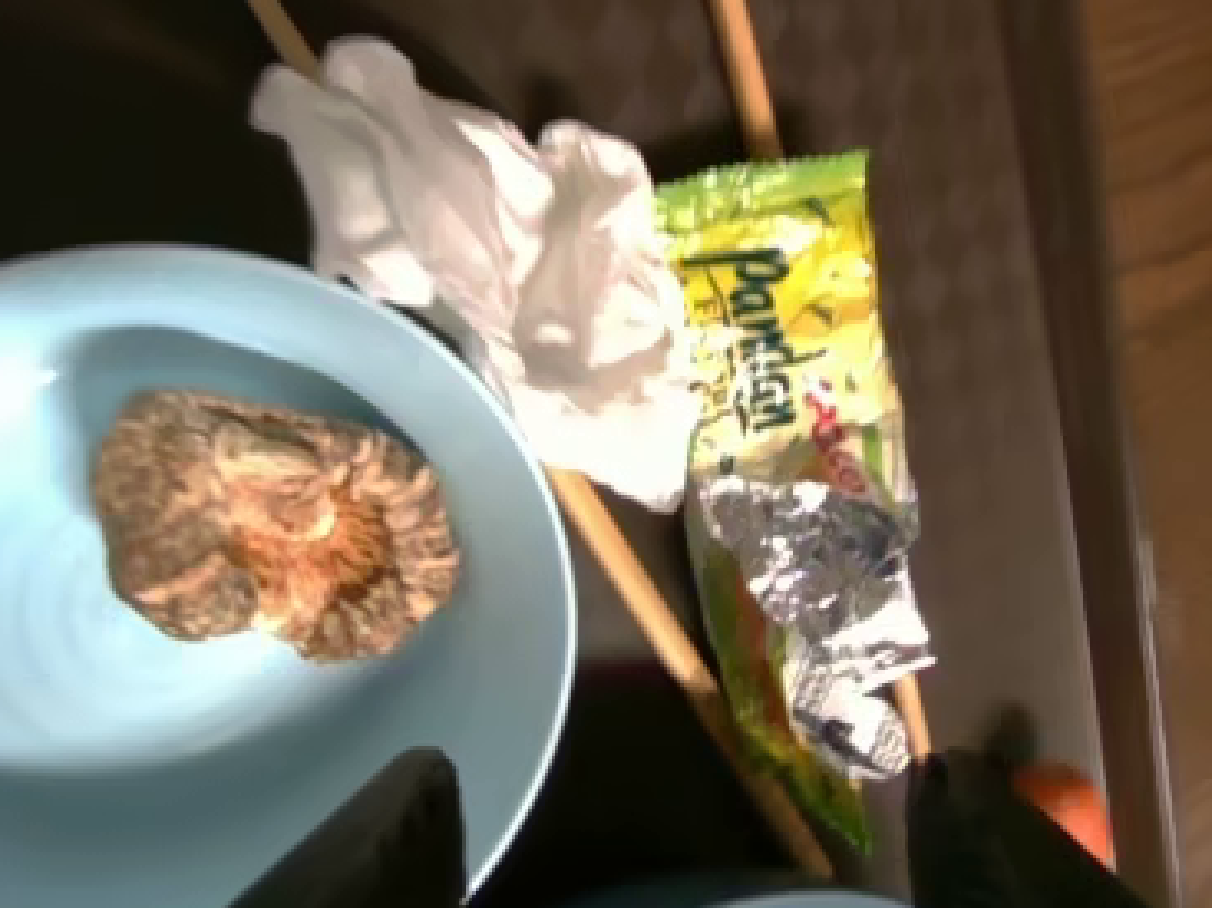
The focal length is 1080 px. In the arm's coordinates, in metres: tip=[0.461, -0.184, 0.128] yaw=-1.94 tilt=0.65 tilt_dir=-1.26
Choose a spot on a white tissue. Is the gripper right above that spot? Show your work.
White tissue: pixel (490, 226)
Spot straight below the gripper: (363, 572)
Offset right in the image ≈ 0.011 m
Offset up in the image ≈ 0.059 m
Image right, in the arm's axes = (cos(yaw), sin(yaw)) = (cos(-1.94), sin(-1.94)) = (-0.361, -0.933)
Image up, in the arm's axes = (-sin(yaw), cos(yaw)) = (0.933, -0.361)
Move = offset right × image right + offset up × image up = 0.011 × (-0.361, -0.933) + 0.059 × (0.933, -0.361) = (0.051, -0.032) m
Target = tip + move = (0.461, -0.184) + (0.051, -0.032) = (0.512, -0.216) m
Distance to move = √(0.051² + (-0.032)²) = 0.060 m
Lined up (within 0.02 m)? 0.060 ≥ 0.02, so no
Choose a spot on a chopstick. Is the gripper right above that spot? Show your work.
Chopstick: pixel (622, 553)
Spot straight below the gripper: (363, 572)
Offset right in the image ≈ 0.058 m
Offset up in the image ≈ -0.002 m
Image right, in the arm's axes = (cos(yaw), sin(yaw)) = (cos(-1.94), sin(-1.94)) = (-0.361, -0.933)
Image up, in the arm's axes = (-sin(yaw), cos(yaw)) = (0.933, -0.361)
Move = offset right × image right + offset up × image up = 0.058 × (-0.361, -0.933) + (-0.002) × (0.933, -0.361) = (-0.023, -0.053) m
Target = tip + move = (0.461, -0.184) + (-0.023, -0.053) = (0.438, -0.237) m
Distance to move = √((-0.023)² + (-0.053)²) = 0.058 m
Lined up (within 0.02 m)? 0.058 ≥ 0.02, so no
